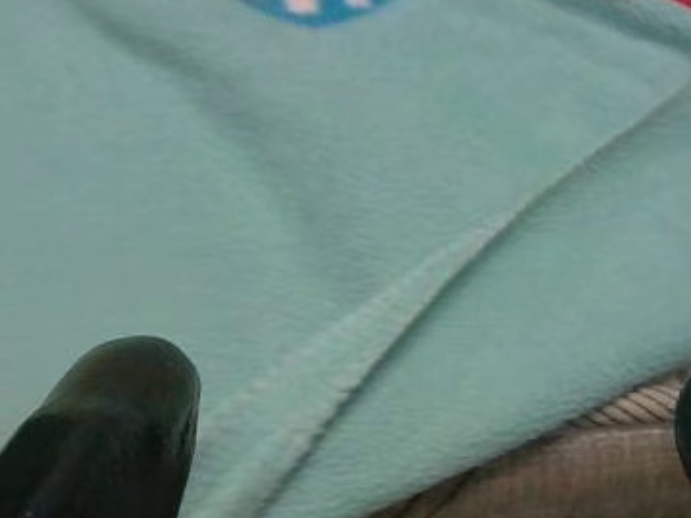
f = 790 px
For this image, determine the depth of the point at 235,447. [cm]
Close to 18 cm.
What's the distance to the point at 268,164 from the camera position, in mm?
232 mm.
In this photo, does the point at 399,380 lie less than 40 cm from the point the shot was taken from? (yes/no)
yes
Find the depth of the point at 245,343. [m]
Its depth is about 0.20 m.
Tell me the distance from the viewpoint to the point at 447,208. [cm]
Approximately 22 cm.
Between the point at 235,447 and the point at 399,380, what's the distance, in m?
Around 0.04 m, point to point.
